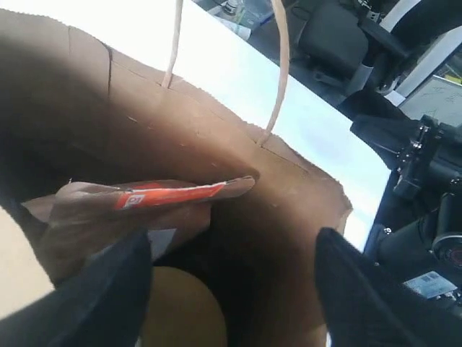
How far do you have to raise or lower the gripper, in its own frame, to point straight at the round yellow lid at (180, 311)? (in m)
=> 0.100 down
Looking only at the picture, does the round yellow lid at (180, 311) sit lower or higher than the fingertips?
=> lower
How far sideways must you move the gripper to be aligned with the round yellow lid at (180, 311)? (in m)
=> 0.034 to the left
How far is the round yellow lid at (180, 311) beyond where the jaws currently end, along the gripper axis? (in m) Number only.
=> 0.079
